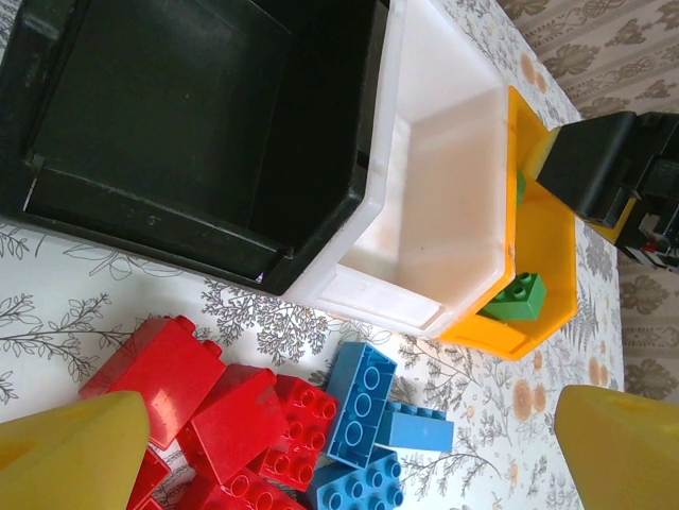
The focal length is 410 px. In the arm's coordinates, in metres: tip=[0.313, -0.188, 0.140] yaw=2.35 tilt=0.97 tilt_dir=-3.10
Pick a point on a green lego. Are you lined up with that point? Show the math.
Green lego: pixel (520, 302)
Spot straight below the gripper: (183, 381)
Error right in the image ≈ 0.229 m
Error up in the image ≈ 0.040 m
Image right, in the arm's axes = (cos(yaw), sin(yaw)) = (cos(2.35), sin(2.35)) = (-0.703, 0.711)
Image up, in the arm's axes = (-sin(yaw), cos(yaw)) = (-0.711, -0.703)
Move = error right × image right + error up × image up = 0.229 × (-0.703, 0.711) + 0.040 × (-0.711, -0.703) = (-0.189, 0.135) m
Goal = tip + move = (0.313, -0.188) + (-0.189, 0.135) = (0.124, -0.053) m
Distance to move = √((-0.189)² + 0.135²) = 0.232 m
Lined up (within 0.02 m)? 0.232 ≥ 0.02, so no
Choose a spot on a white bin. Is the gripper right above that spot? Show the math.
White bin: pixel (414, 270)
Spot straight below the gripper: (183, 381)
Error right in the image ≈ 0.162 m
Error up in the image ≈ 0.062 m
Image right, in the arm's axes = (cos(yaw), sin(yaw)) = (cos(2.35), sin(2.35)) = (-0.703, 0.711)
Image up, in the arm's axes = (-sin(yaw), cos(yaw)) = (-0.711, -0.703)
Move = error right × image right + error up × image up = 0.162 × (-0.703, 0.711) + 0.062 × (-0.711, -0.703) = (-0.158, 0.072) m
Goal = tip + move = (0.313, -0.188) + (-0.158, 0.072) = (0.155, -0.116) m
Distance to move = √((-0.158)² + 0.072²) = 0.174 m
Lined up (within 0.02 m)? 0.174 ≥ 0.02, so no
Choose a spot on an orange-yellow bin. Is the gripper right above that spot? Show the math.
Orange-yellow bin: pixel (545, 223)
Spot straight below the gripper: (183, 381)
Error right in the image ≈ 0.291 m
Error up in the image ≈ 0.110 m
Image right, in the arm's axes = (cos(yaw), sin(yaw)) = (cos(2.35), sin(2.35)) = (-0.703, 0.711)
Image up, in the arm's axes = (-sin(yaw), cos(yaw)) = (-0.711, -0.703)
Move = error right × image right + error up × image up = 0.291 × (-0.703, 0.711) + 0.110 × (-0.711, -0.703) = (-0.283, 0.130) m
Goal = tip + move = (0.313, -0.188) + (-0.283, 0.130) = (0.030, -0.058) m
Distance to move = √((-0.283)² + 0.130²) = 0.311 m
Lined up (within 0.02 m)? 0.311 ≥ 0.02, so no
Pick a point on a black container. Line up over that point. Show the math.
Black container: pixel (192, 135)
Spot straight below the gripper: (183, 381)
Error right in the image ≈ 0.008 m
Error up in the image ≈ 0.116 m
Image right, in the arm's axes = (cos(yaw), sin(yaw)) = (cos(2.35), sin(2.35)) = (-0.703, 0.711)
Image up, in the arm's axes = (-sin(yaw), cos(yaw)) = (-0.711, -0.703)
Move = error right × image right + error up × image up = 0.008 × (-0.703, 0.711) + 0.116 × (-0.711, -0.703) = (-0.088, -0.076) m
Goal = tip + move = (0.313, -0.188) + (-0.088, -0.076) = (0.225, -0.264) m
Distance to move = √((-0.088)² + (-0.076)²) = 0.116 m
Lined up already (within 0.02 m)? 0.116 ≥ 0.02, so no
